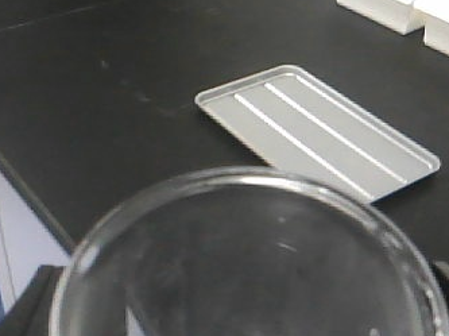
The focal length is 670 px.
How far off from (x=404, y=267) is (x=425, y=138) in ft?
2.06

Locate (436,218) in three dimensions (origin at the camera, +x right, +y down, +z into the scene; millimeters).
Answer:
(192, 45, 607)

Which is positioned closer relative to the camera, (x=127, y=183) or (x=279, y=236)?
(x=279, y=236)

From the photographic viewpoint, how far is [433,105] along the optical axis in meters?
0.76

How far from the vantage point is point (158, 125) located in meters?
0.71

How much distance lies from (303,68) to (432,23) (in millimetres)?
181

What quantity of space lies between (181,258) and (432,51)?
0.81 metres

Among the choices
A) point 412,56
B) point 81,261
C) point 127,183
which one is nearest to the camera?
point 81,261

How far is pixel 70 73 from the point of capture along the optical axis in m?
0.80

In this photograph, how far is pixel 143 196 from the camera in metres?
0.11

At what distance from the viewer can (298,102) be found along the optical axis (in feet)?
2.46

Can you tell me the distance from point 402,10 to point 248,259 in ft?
2.69

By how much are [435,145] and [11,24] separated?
0.56 m

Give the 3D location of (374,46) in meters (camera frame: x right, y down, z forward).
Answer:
(0.197, -0.160, 0.873)

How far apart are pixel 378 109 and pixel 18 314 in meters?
0.68

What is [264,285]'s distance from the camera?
0.421 feet

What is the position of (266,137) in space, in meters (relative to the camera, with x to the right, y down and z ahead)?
(0.044, -0.032, 0.697)

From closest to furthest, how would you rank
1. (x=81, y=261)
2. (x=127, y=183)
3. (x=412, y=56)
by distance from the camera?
(x=81, y=261), (x=127, y=183), (x=412, y=56)

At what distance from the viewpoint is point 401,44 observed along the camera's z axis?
2.882 feet

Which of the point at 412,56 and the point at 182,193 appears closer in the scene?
the point at 182,193

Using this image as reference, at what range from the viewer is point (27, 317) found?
10.5cm

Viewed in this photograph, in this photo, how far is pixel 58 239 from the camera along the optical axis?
593 mm

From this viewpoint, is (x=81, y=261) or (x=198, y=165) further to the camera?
(x=198, y=165)
